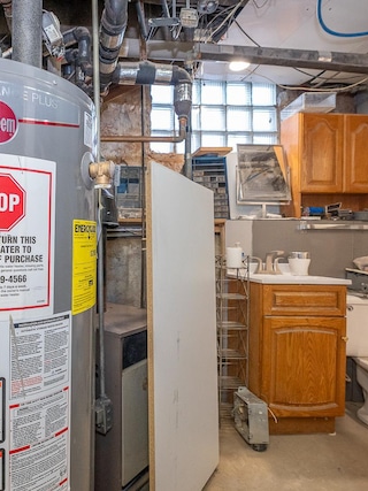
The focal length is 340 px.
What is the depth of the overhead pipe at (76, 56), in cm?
152.3
